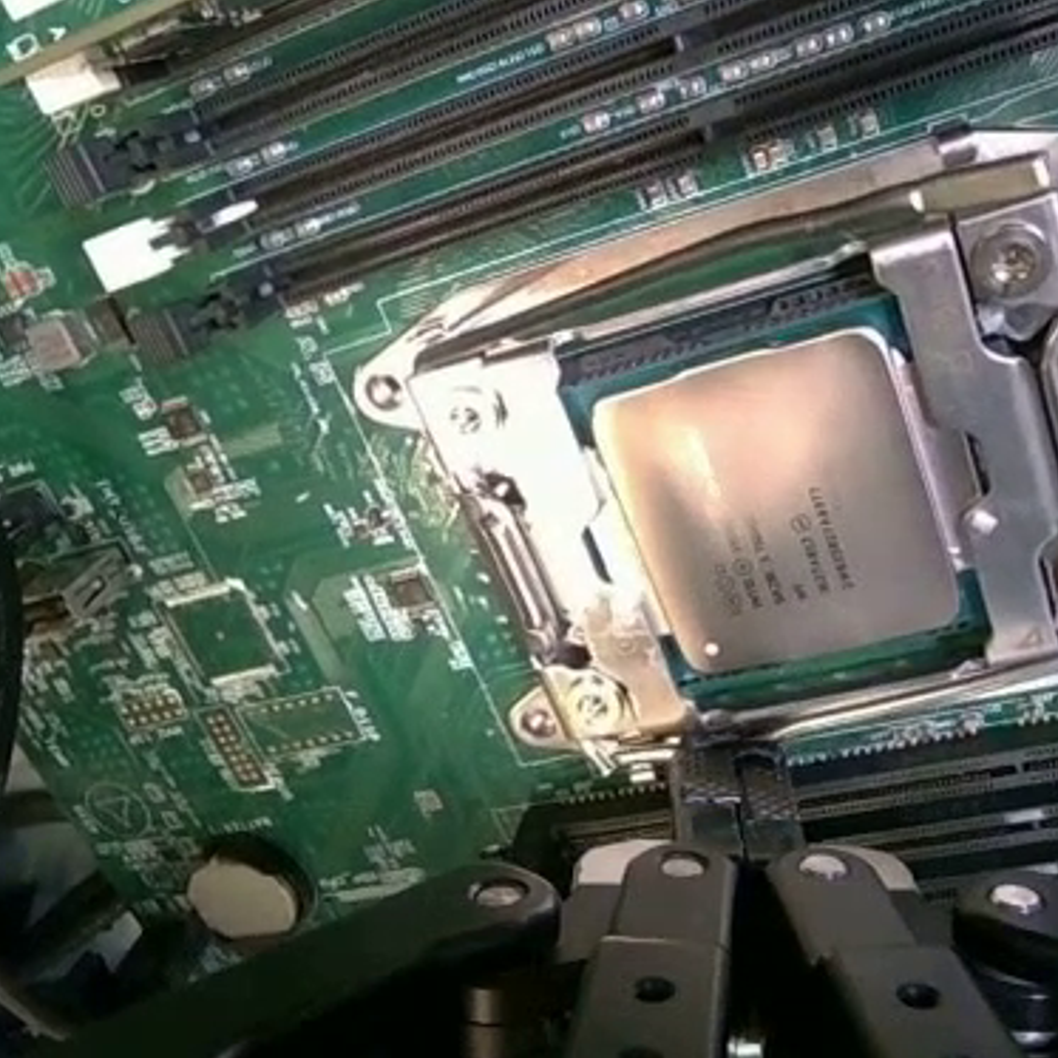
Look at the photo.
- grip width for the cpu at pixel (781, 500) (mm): 37
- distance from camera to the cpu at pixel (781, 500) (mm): 138
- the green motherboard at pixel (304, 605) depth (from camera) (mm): 170
